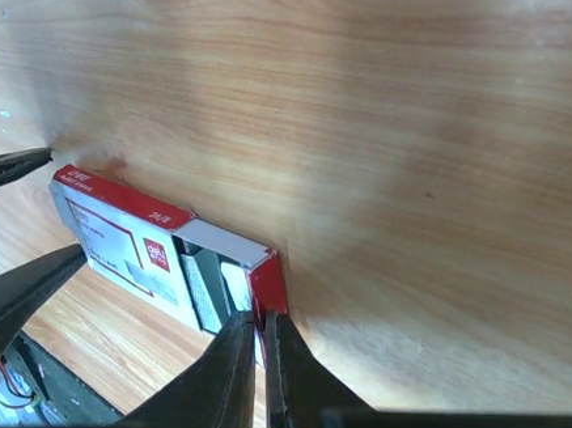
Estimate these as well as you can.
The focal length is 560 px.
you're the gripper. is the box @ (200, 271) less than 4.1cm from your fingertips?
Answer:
yes
